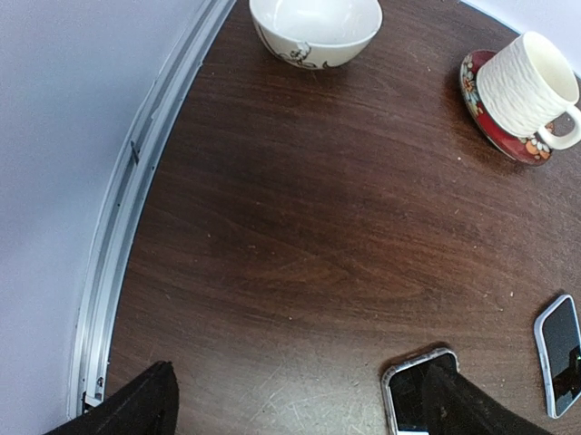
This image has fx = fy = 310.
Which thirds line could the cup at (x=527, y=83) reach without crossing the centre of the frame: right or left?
right
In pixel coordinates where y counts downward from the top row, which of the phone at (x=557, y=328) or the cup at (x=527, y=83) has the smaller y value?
the cup
